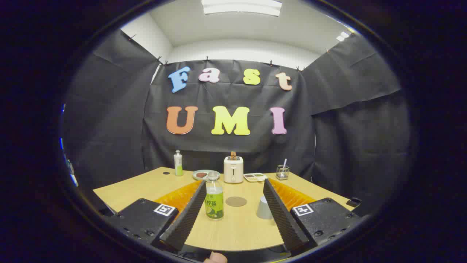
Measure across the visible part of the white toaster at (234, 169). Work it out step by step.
True size ≈ 12.0 cm
Edge pixels: (223, 169), (243, 169)
Size in the image = 243 − 223 = 20 px
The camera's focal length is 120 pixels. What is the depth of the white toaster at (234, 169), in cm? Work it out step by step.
Distance = focal length × true size ÷ size in the image = 120 × 12.0 ÷ 20 = 72.0 cm
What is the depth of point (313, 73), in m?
0.978
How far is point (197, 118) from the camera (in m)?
1.031
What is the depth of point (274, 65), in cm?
121.3
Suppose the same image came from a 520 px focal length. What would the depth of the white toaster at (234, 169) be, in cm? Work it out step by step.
Distance = focal length × true size ÷ size in the image = 520 × 12.0 ÷ 20 = 312.0 cm
